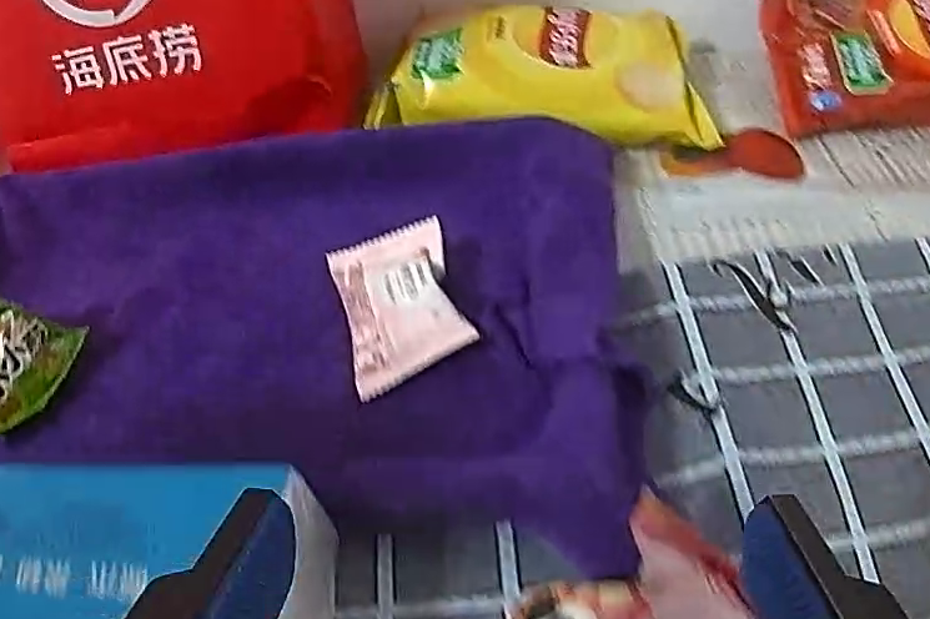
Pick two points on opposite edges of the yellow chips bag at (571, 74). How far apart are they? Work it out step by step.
True span ~ 16.4 cm
Edge pixels: (397, 63), (691, 82)
Span in the image = sqrt((691 - 397)**2 + (82 - 63)**2) = 295 px
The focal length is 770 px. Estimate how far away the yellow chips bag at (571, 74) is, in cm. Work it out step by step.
Distance from the camera = focal length * true span / span in the image = 770 * 16.4 / 295 = 42.8 cm
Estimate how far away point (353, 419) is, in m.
0.292
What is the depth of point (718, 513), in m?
0.254
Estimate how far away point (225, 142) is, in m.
0.398
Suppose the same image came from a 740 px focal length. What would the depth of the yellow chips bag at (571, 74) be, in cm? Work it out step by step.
Distance from the camera = focal length * true span / span in the image = 740 * 16.4 / 295 = 41.1 cm
